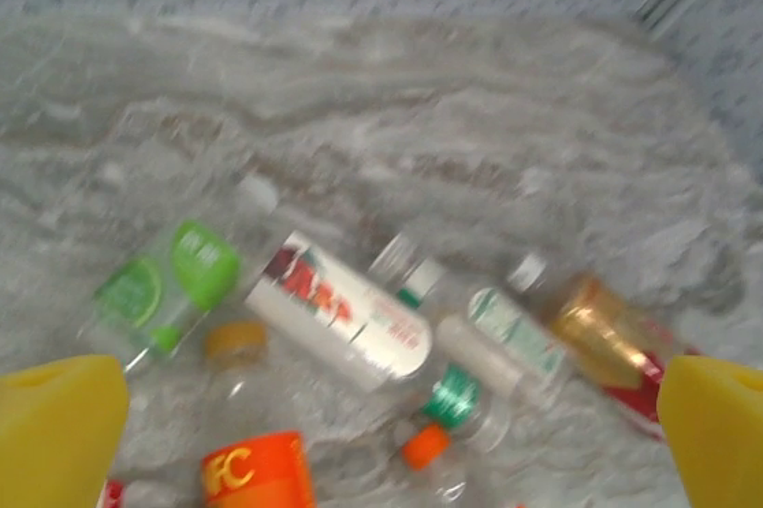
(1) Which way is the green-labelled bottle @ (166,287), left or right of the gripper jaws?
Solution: left
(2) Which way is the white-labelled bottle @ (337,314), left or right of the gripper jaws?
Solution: left
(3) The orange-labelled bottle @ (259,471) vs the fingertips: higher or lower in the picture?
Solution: lower
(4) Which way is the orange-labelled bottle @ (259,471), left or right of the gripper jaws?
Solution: left
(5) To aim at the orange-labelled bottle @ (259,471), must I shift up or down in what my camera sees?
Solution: down
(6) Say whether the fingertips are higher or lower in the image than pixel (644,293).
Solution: lower
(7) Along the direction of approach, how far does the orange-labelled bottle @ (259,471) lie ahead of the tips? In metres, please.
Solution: 0.121 m
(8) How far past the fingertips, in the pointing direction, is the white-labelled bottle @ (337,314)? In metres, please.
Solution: 0.201 m
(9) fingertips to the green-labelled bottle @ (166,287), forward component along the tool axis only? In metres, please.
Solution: 0.193 m
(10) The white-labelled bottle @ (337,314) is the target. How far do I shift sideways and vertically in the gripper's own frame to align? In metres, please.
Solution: left 0.033 m, down 0.148 m
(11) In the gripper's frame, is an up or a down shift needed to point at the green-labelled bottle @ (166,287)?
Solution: down
